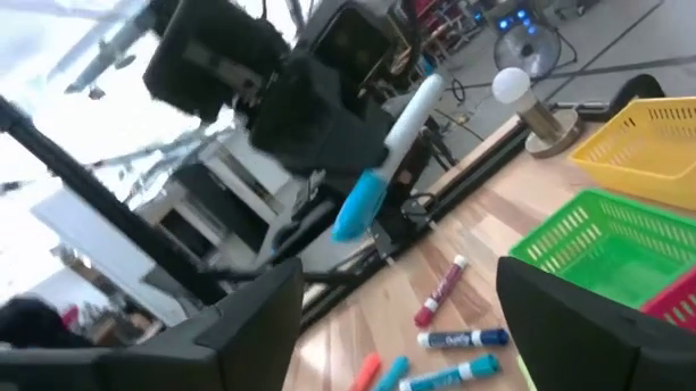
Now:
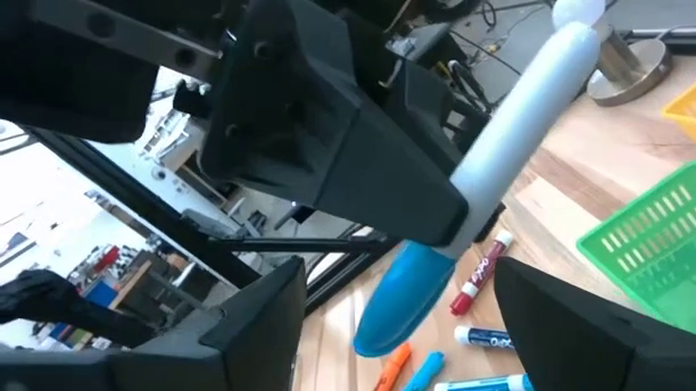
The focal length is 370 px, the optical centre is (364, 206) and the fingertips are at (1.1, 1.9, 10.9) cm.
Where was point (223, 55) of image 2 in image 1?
[269, 86]
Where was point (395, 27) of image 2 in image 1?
[364, 84]
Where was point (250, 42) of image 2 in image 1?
[287, 78]
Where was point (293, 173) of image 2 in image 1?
[305, 145]
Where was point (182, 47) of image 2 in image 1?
[247, 79]
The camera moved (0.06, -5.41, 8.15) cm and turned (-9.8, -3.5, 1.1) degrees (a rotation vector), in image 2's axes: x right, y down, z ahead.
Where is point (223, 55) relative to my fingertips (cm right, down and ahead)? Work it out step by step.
Match in image 1: (269, 86)
Lens distortion: small
With the camera's turn undone = (269, 86) rotated by (9.8, 3.5, -1.1) degrees = (284, 15)
Disparity in x = 284 - 223 = 61 px
Pixels from centre = 284 - 364 = -80 px
Depth = (focal length × move right - pixels from centre × move ahead) / disparity = (370 × 0.06 - (-80) × 8.15) / 61 = (22.2 - (-652)) / 61 = 674.2 / 61 = 11.1 cm
Right of the camera = (x - centre x) × depth / focal length = (223 - 364) × 11.1 / 370 = -4.2 cm
Down from the camera = (y - centre y) × depth / focal length = (55 - 206) × 11.1 / 370 = -4.5 cm
Offset = (right, down, depth) - fingertips = (-4.2, -4.5, 11.1) - (1.1, 1.9, 10.9) = (-5.3, -6.4, 0.2) cm
Would the fingertips close on that exact spot? no
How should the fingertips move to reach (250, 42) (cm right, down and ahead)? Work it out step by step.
Match in image 1: (287, 78)
Lens distortion: small
With the camera's turn undone = (287, 78) rotated by (9.8, 3.5, -1.1) degrees = (302, 5)
Disparity in x = 302 - 250 = 52 px
Pixels from centre = 302 - 364 = -62 px
Depth = (focal length × move right - pixels from centre × move ahead) / disparity = (370 × 0.06 - (-62) × 8.15) / 52 = (22.2 - (-505.3)) / 52 = 527.5 / 52 = 10.1 cm
Right of the camera = (x - centre x) × depth / focal length = (250 - 364) × 10.1 / 370 = -3.1 cm
Down from the camera = (y - centre y) × depth / focal length = (42 - 206) × 10.1 / 370 = -4.5 cm
Offset = (right, down, depth) - fingertips = (-3.1, -4.5, 10.1) - (1.1, 1.9, 10.9) = (-4.2, -6.4, -0.8) cm
Would the fingertips close on that exact spot? no
